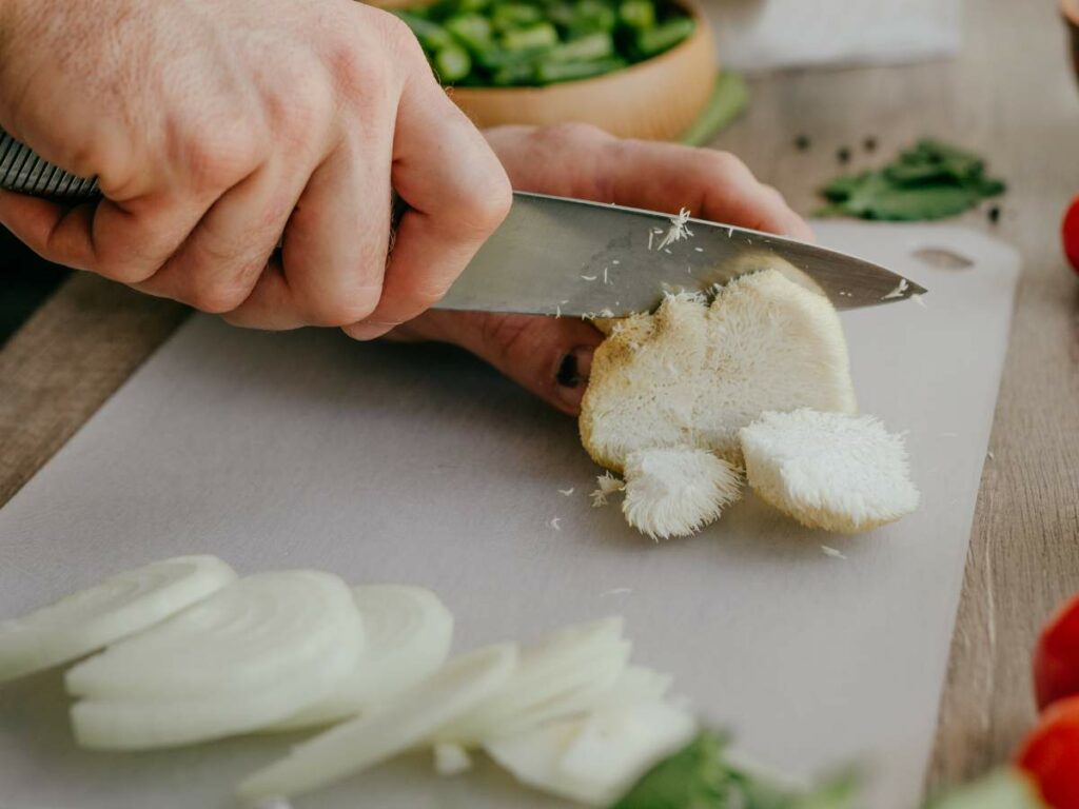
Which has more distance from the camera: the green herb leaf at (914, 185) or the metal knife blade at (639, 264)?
the green herb leaf

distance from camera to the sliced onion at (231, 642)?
51.0 cm

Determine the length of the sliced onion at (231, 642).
7.9 cm

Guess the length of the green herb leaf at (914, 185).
7.3 cm

